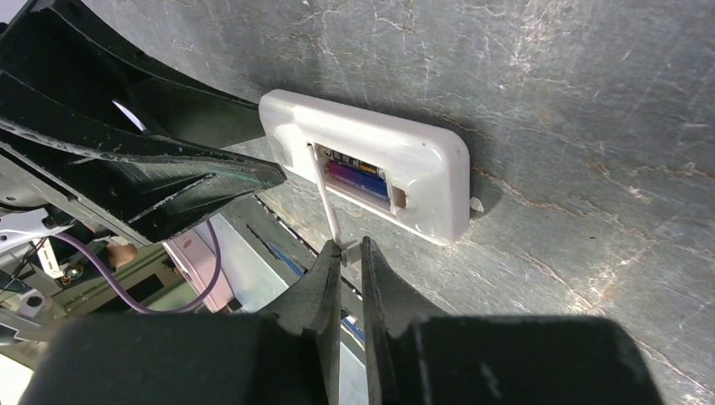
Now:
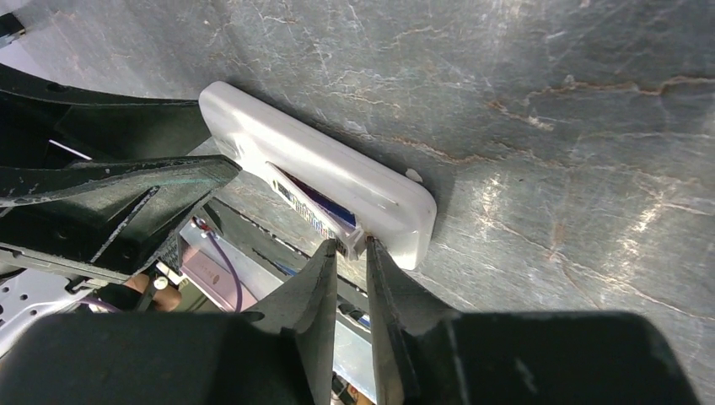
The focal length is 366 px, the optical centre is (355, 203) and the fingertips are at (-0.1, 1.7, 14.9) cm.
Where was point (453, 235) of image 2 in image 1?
[491, 267]
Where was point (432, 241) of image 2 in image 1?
[466, 267]
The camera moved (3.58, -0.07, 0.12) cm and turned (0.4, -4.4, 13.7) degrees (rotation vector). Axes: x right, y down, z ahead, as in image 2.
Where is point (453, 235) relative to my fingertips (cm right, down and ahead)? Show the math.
In image 1: (491, 267)
Lens distortion: small
With the camera's turn undone = (491, 267) rotated by (-0.4, 4.4, -13.7) degrees = (536, 233)
Disparity in x = 536 − 453 = 83 px
Pixels from centre = 536 − 355 = 181 px
Depth = (focal length × move right − pixels from centre × move ahead) ÷ disparity = (366 × 3.58 − 181 × 0.12) ÷ 83 = (1310.28 − 21.72) ÷ 83 = 1288.56 ÷ 83 = 15.5 cm
Right of the camera = (x − centre x) × depth ÷ focal length = (453 − 355) × 15.5 ÷ 366 = 4.2 cm
Down from the camera = (y − centre y) × depth ÷ focal length = (235 − 203) × 15.5 ÷ 366 = 1.4 cm
Offset = (right, down, depth) − fingertips = (4.2, 1.4, 15.5) − (-0.1, 1.7, 14.9) = (4.3, -0.3, 0.6) cm
Between the fingers? maybe
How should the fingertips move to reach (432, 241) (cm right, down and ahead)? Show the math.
In image 1: (466, 267)
Lens distortion: small
With the camera's turn undone = (466, 267) rotated by (-0.4, 4.4, -13.7) degrees = (510, 239)
Disparity in x = 510 − 432 = 78 px
Pixels from centre = 510 − 355 = 155 px
Depth = (focal length × move right − pixels from centre × move ahead) ÷ disparity = (366 × 3.58 − 155 × 0.12) ÷ 78 = (1310.28 − 18.6) ÷ 78 = 1291.68 ÷ 78 = 16.6 cm
Right of the camera = (x − centre x) × depth ÷ focal length = (432 − 355) × 16.6 ÷ 366 = 3.5 cm
Down from the camera = (y − centre y) × depth ÷ focal length = (241 − 203) × 16.6 ÷ 366 = 1.7 cm
Offset = (right, down, depth) − fingertips = (3.5, 1.7, 16.6) − (-0.1, 1.7, 14.9) = (3.6, 0.0, 1.7) cm
Between the fingers? maybe
